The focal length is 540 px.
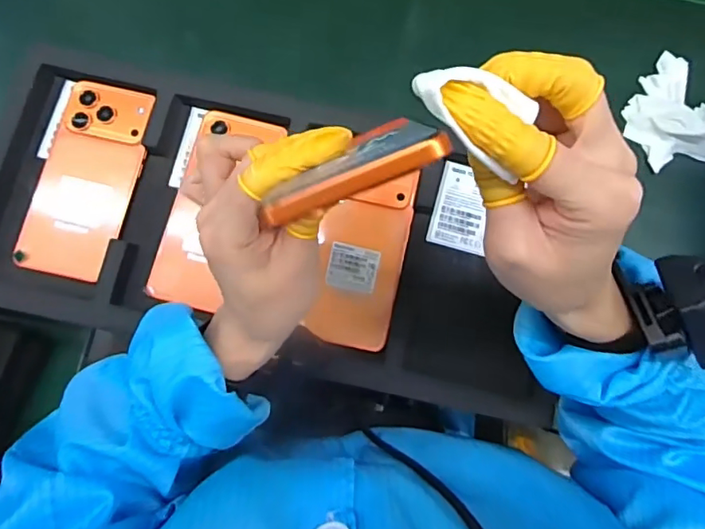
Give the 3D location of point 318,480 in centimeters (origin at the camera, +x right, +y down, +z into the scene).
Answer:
(-1.9, 12.1, 31.9)

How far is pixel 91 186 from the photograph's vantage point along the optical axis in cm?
44.5

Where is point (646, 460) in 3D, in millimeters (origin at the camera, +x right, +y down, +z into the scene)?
(179, 117, 331)

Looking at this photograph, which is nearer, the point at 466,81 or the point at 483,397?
the point at 466,81

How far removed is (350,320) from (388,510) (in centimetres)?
15.7

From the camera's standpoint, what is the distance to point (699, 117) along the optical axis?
440 millimetres

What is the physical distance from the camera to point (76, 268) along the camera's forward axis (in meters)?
0.435

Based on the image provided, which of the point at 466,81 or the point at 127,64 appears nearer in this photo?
the point at 466,81

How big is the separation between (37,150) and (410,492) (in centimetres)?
39.8

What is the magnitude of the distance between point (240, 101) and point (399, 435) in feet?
1.004

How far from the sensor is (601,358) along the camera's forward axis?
0.924ft

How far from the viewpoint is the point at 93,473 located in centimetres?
33.7

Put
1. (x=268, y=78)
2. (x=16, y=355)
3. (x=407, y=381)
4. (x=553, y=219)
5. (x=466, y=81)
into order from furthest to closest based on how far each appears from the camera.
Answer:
(x=16, y=355), (x=268, y=78), (x=407, y=381), (x=553, y=219), (x=466, y=81)

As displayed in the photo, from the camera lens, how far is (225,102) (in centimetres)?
45.7

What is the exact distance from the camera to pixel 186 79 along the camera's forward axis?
458 mm

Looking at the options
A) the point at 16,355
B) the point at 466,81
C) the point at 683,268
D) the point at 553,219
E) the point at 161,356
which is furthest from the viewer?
the point at 16,355

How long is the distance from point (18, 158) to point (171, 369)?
27.1 cm

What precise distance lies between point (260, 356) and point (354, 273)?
143mm

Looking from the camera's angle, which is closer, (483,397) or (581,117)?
(581,117)

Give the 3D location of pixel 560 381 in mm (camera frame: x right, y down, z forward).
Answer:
(111, 61, 287)

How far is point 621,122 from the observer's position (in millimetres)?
463

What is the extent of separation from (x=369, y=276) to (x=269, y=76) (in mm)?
202

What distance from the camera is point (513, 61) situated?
0.650ft
